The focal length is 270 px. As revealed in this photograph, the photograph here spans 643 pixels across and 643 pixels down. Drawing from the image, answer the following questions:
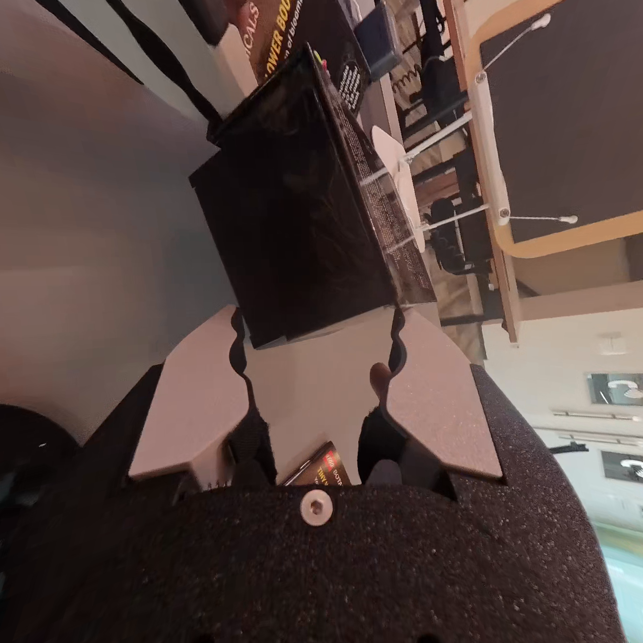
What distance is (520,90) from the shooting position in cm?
37.5

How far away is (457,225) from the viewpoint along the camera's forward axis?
173.6 centimetres

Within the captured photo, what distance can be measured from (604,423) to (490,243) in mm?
3979

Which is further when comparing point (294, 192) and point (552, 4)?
point (552, 4)

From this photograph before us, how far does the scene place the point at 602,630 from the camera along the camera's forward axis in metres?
0.040

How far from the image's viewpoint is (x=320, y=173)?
4.28 inches

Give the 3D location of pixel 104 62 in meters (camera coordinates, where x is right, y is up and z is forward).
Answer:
(-0.134, 0.160, 0.167)

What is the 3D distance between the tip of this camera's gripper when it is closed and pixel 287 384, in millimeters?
125

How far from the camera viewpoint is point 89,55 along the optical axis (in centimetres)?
16.1

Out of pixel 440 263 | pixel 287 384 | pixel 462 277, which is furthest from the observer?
pixel 462 277

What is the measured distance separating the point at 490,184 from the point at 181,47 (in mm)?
444

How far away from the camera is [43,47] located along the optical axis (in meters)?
0.146

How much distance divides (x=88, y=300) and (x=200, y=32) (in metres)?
0.134

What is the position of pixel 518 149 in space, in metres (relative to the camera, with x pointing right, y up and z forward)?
(0.284, 0.248, 0.390)

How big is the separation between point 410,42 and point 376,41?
4.168 m

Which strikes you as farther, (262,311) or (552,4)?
(552,4)

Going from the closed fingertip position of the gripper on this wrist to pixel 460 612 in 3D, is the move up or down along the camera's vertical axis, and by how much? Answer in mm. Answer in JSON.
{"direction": "down", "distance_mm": 50}

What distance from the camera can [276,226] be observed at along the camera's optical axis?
0.402 ft

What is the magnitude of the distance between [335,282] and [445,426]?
66mm

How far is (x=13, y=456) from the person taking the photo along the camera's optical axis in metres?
0.108

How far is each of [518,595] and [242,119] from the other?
0.170m

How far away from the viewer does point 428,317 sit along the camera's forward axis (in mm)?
567

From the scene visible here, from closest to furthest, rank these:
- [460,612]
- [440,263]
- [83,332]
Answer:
1. [460,612]
2. [83,332]
3. [440,263]

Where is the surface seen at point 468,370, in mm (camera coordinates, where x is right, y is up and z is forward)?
(47, -16, 87)

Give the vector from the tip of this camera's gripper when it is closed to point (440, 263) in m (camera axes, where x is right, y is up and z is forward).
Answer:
(0.792, 0.376, 1.640)

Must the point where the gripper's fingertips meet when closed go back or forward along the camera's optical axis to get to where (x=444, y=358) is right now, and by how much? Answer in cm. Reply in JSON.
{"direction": "back", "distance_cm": 5.2}

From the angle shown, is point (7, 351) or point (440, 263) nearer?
point (7, 351)
